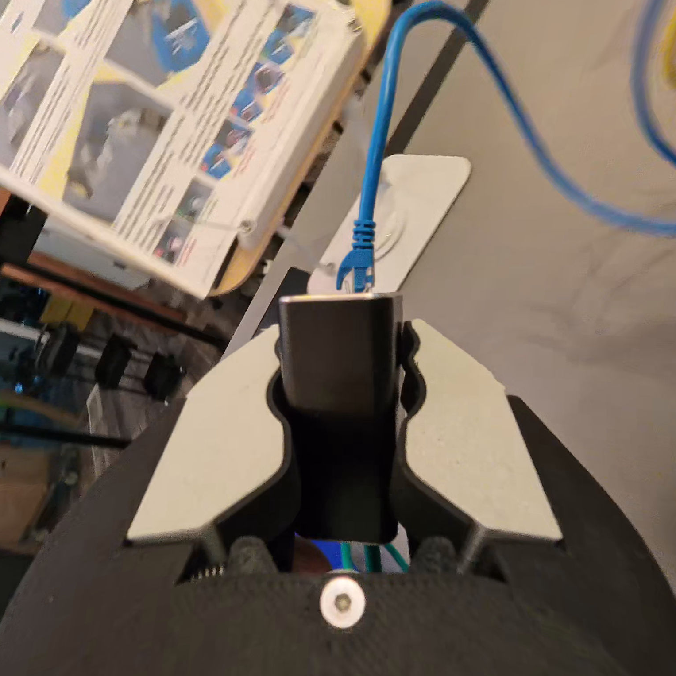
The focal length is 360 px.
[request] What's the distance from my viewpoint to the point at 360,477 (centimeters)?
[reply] 9 centimeters.
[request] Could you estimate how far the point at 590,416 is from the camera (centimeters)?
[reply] 24 centimeters.
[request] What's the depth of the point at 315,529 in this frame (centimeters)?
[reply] 9 centimeters.
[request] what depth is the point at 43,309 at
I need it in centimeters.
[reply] 439 centimeters.
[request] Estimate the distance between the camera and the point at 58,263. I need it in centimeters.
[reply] 224 centimeters.
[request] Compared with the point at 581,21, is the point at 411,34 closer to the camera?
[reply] No.
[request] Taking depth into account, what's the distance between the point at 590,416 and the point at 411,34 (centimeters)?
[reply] 65 centimeters.
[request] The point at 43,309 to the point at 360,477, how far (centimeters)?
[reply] 557 centimeters.
